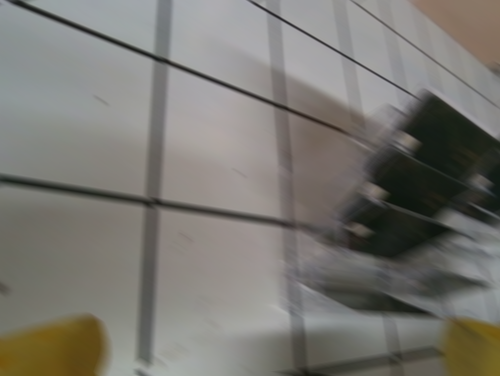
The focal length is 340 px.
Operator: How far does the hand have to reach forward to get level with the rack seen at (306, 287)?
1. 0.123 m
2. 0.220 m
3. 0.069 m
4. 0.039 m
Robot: 1
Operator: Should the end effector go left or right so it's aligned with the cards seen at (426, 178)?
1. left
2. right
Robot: 2
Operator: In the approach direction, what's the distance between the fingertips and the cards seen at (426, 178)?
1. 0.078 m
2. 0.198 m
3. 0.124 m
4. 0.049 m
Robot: 3
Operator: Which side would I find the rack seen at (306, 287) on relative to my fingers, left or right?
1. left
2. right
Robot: 2
